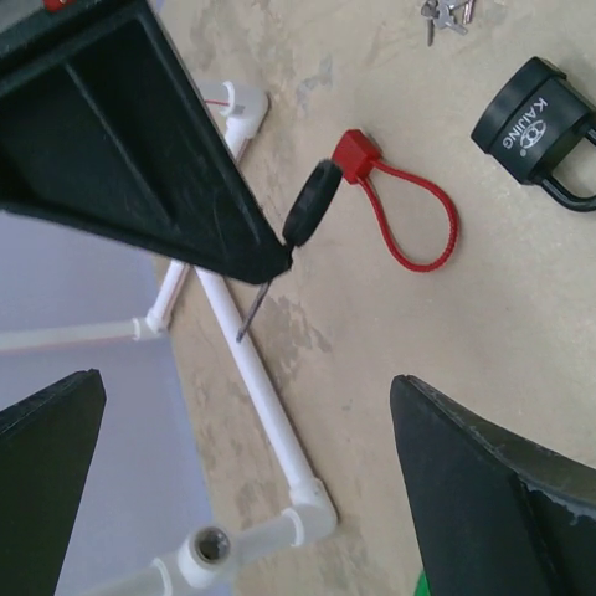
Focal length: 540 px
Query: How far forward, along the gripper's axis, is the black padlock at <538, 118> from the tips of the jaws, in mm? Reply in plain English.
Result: The fingertips would draw level with the black padlock at <538, 118> after a forward move of 192 millimeters.
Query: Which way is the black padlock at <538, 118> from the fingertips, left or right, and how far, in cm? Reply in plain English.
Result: The lateral move that lines the hand up with the black padlock at <538, 118> is 15.6 centimeters right.
